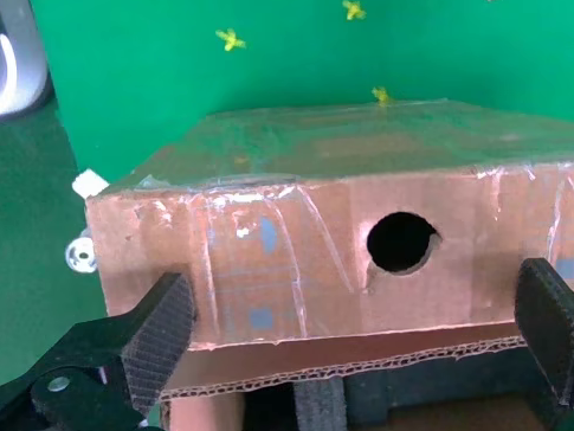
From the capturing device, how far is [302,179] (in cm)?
14.0

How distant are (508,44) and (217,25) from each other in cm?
19.5

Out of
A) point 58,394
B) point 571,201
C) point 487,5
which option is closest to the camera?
point 58,394

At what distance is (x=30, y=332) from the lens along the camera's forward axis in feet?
1.448

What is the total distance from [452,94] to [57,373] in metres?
0.322

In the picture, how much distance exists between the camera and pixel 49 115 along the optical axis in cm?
38.3

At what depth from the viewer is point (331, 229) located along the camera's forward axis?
0.141 meters

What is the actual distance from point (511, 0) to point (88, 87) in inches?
11.39

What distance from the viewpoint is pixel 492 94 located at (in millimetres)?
356

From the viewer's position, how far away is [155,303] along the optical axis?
4.93 inches

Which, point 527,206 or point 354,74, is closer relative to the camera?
point 527,206

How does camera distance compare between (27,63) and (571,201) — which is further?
(27,63)

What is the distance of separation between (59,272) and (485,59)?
1.176 feet

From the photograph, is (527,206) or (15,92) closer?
(527,206)

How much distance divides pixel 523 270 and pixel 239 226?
0.260 feet

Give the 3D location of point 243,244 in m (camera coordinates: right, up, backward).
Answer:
(-0.012, -0.008, -0.143)

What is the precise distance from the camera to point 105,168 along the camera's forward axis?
384 millimetres

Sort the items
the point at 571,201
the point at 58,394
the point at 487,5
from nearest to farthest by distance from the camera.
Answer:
the point at 58,394, the point at 571,201, the point at 487,5

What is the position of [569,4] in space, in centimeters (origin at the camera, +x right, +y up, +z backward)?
(18.7, 14.0, -33.5)

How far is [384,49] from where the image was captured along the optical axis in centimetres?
35.0

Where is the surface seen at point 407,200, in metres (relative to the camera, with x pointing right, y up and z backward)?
(0.033, 0.004, -0.140)

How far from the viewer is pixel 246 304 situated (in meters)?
0.147

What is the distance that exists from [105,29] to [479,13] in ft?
0.809
